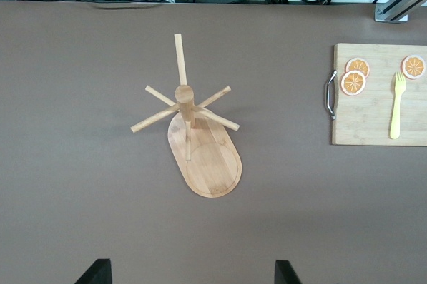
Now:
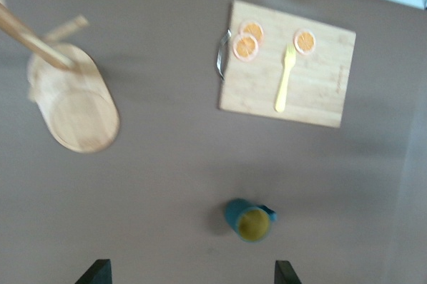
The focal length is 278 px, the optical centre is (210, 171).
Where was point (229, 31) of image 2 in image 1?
[335, 72]
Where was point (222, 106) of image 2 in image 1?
[335, 142]
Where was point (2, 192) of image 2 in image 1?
[149, 238]
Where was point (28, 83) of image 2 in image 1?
[168, 143]
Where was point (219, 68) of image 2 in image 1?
[328, 106]
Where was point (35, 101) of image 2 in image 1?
[173, 157]
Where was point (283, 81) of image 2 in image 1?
[395, 109]
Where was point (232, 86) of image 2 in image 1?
[343, 121]
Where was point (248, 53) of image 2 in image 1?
[357, 88]
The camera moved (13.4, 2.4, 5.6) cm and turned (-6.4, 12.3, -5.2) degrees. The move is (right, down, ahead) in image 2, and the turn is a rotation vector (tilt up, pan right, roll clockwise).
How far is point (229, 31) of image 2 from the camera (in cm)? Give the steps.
Match in image 1: (335, 72)
Lens distortion: small
With the camera's turn undone = (335, 72) rotated by (6.4, -12.3, 5.2) degrees = (282, 53)
Disparity in x = 282 - 229 = 53 px
Pixels from centre = 282 - 210 = 72 px
Depth = (focal length * move right - pixels from centre * move ahead) / disparity = (278 * 13.4 - 72 * 5.6) / 53 = (3725.2 - 403.2) / 53 = 3322 / 53 = 62.7 cm
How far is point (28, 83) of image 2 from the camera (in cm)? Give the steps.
Match in image 1: (168, 143)
Lens distortion: small
With the camera's turn undone = (168, 143) rotated by (6.4, -12.3, 5.2) degrees = (107, 102)
Disparity in x = 107 - 28 = 79 px
Pixels from centre = 107 - 210 = -103 px
Depth = (focal length * move right - pixels from centre * move ahead) / disparity = (278 * 13.4 - (-103) * 5.6) / 79 = (3725.2 - (-576.8)) / 79 = 4302 / 79 = 54.5 cm
